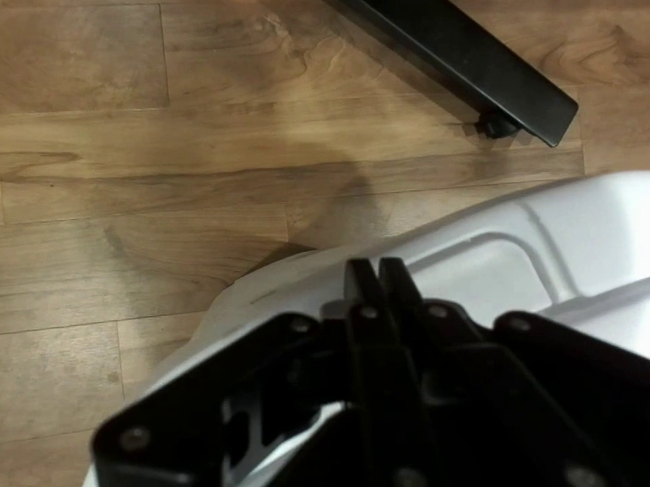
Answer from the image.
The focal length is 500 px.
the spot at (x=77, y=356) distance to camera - 717 millimetres.
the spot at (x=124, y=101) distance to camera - 735 millimetres.
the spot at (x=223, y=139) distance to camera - 769 millimetres.
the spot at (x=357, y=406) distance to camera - 88 millimetres.
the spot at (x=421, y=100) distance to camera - 843 millimetres.
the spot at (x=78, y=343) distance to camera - 717 millimetres.
